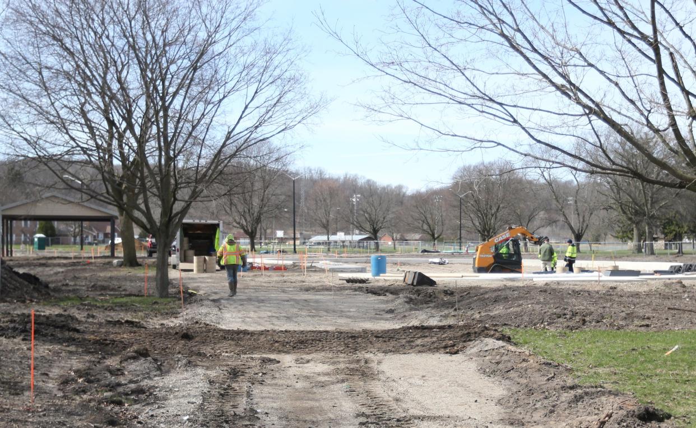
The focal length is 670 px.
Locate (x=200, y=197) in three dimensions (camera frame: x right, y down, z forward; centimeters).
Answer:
(-443, -50, 2009)

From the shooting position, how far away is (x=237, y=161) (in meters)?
22.7

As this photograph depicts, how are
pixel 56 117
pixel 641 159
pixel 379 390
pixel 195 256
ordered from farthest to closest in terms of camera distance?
pixel 195 256, pixel 641 159, pixel 56 117, pixel 379 390

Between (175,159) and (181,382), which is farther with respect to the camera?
(175,159)

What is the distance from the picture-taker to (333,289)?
2389cm

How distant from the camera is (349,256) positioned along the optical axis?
57.3 metres

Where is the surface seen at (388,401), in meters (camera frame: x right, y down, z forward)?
(0.50, 2.34, 8.30)

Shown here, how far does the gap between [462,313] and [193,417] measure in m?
10.2

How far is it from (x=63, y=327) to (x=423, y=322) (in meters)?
7.81

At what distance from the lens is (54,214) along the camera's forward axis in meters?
52.0

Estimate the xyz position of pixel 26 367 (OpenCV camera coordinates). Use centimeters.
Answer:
(-434, 207, 902)

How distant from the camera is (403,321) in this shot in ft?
53.5

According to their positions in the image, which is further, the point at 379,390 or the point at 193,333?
the point at 193,333

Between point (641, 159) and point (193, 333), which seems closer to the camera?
point (193, 333)

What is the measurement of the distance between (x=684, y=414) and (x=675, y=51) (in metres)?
3.77

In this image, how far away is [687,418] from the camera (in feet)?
21.7

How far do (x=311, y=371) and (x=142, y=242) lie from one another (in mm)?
68974

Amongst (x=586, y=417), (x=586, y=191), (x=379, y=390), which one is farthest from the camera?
(x=586, y=191)

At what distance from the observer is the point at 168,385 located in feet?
29.1

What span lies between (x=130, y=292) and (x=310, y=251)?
157 ft

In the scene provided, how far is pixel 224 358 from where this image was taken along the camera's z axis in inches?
436

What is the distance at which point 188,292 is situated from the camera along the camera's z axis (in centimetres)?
2241

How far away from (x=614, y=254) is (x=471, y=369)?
55262 millimetres
